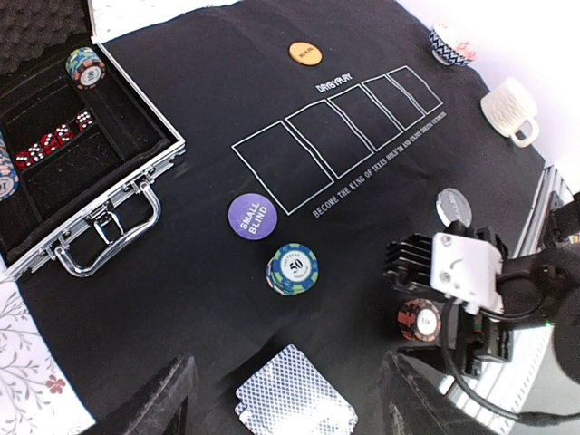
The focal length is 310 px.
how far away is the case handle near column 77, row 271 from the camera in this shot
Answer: approx. 218 millimetres
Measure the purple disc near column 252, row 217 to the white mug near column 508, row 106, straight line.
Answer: approx. 530 millimetres
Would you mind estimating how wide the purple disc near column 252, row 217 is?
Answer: approx. 46 millimetres
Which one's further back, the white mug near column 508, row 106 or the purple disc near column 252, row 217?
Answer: the white mug
